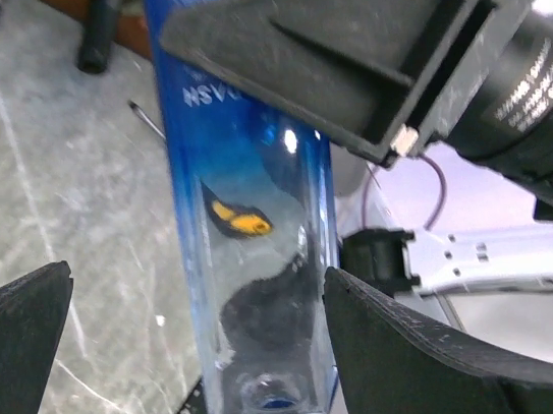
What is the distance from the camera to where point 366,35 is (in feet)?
0.472

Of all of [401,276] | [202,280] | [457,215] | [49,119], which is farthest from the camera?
[457,215]

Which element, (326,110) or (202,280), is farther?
(202,280)

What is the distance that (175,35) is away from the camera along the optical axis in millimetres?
140

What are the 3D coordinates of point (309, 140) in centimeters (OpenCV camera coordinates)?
(1.1, -2.3, 16.1)

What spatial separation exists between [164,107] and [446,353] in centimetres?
11.8

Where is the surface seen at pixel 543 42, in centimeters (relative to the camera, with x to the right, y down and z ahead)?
(9.2, -5.7, 16.9)

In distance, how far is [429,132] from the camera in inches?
6.26

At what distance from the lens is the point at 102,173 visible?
1.287ft

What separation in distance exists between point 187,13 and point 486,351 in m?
0.123

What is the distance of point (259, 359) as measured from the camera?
173mm

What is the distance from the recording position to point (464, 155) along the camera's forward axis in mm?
201

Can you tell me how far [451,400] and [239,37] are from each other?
11.6 centimetres

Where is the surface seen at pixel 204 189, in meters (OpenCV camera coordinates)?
(-0.027, -0.006, 0.159)

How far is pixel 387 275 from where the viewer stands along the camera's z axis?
47.4 centimetres

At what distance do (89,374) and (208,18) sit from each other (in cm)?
31.0

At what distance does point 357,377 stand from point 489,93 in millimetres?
114

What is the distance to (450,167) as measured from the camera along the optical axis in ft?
2.412

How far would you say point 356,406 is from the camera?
11.6 centimetres

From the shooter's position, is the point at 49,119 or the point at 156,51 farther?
the point at 49,119

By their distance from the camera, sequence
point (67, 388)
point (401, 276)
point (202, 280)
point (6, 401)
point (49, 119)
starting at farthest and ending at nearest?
point (401, 276) > point (49, 119) > point (67, 388) > point (202, 280) > point (6, 401)

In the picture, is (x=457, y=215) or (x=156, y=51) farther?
(x=457, y=215)
